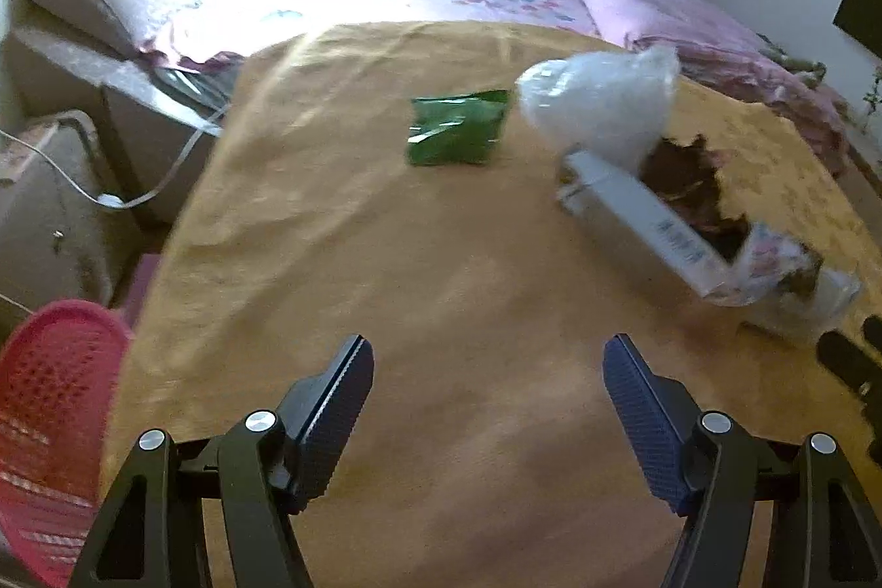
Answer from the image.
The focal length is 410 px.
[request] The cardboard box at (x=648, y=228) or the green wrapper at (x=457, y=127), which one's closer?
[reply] the cardboard box
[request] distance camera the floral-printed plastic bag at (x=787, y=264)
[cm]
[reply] 16.5 cm
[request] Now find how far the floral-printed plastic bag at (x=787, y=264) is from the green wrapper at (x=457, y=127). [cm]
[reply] 19.2 cm
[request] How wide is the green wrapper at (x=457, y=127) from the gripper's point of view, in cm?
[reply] 5.4 cm
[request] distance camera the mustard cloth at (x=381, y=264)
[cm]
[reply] 17.2 cm
